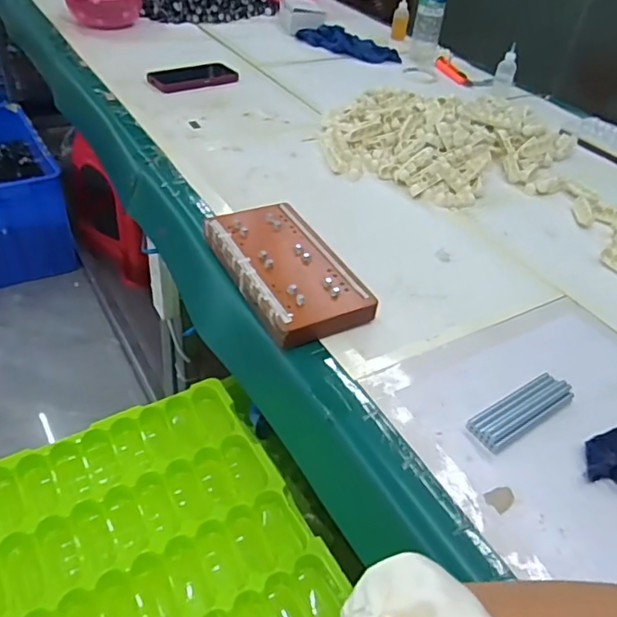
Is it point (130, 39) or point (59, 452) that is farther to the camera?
point (130, 39)

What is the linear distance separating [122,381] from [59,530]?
1.063 metres

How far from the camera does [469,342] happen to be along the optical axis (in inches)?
24.13

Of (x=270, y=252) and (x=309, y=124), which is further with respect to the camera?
(x=309, y=124)

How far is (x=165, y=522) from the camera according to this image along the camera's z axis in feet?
1.883

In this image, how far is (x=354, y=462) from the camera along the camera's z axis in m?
0.505

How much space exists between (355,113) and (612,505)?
75.6 centimetres

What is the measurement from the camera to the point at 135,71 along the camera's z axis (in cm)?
110.3

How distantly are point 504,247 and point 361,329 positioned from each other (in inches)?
10.97

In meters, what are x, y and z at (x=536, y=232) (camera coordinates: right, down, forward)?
(0.327, -0.108, 0.798)

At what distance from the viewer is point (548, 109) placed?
3.820 feet

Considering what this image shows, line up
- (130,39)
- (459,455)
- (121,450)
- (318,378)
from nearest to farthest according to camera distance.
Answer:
1. (459,455)
2. (318,378)
3. (121,450)
4. (130,39)

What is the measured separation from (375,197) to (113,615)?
605 millimetres

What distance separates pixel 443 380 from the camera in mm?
562

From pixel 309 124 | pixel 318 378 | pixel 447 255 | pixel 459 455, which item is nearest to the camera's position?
pixel 459 455

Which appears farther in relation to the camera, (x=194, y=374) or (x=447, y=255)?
(x=194, y=374)

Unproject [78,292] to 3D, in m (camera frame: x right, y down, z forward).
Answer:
(-0.735, -0.052, 1.811)

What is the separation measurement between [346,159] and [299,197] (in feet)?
0.454

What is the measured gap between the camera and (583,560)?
0.433 meters

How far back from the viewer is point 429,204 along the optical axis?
2.714 ft

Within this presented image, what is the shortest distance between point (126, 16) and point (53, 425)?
1032mm

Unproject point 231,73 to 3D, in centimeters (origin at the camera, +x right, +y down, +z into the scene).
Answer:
(-15.7, -48.1, 114.3)

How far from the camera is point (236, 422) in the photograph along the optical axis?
64.7 centimetres
